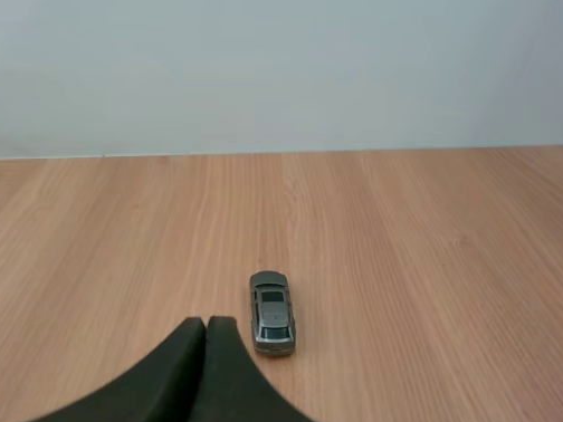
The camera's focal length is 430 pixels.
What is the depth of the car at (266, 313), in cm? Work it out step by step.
True size ~ 2.5 cm
Endpoints: (252, 314), (292, 312)
Apparent size = sqrt((292 - 252)**2 + (314 - 312)**2) = 40 px
Depth = focal length * true size / apparent size = 430 * 2.5 / 40 = 26.9 cm
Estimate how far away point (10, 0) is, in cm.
39.8
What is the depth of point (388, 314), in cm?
28.8
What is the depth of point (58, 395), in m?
0.245
